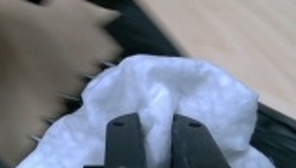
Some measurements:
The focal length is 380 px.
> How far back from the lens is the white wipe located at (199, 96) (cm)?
9.0 cm
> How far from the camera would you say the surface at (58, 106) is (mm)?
176 mm
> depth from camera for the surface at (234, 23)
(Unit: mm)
212 mm
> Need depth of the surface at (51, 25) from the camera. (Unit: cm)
21.3 cm
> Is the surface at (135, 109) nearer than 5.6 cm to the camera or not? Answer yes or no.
No
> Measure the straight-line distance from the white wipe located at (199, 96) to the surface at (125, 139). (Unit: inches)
0.9 in
